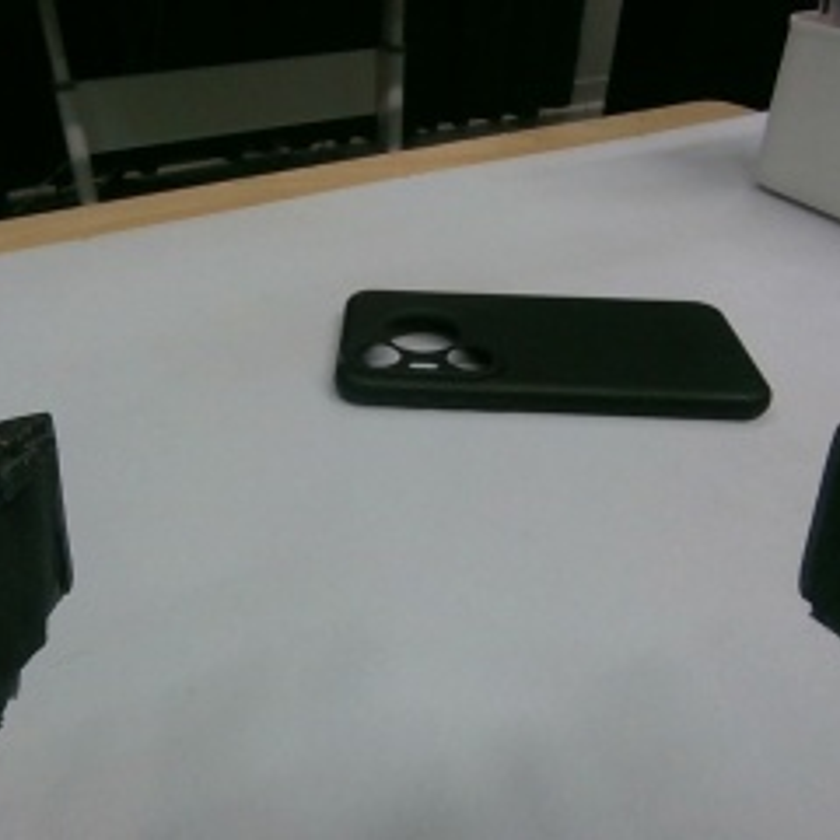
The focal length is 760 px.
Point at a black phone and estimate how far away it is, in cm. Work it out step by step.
Position in the image: (551, 355)
Edge pixels: (341, 347), (750, 362)
Size in pixels = √((750 − 341)² + (362 − 347)²) = 409 px
Actual size ≈ 16.1 cm
Depth = focal length × actual size ÷ size in pixels = 760 × 16.1 ÷ 409 = 29.9 cm
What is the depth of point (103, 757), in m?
0.177
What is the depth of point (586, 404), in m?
0.282
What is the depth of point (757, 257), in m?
0.394
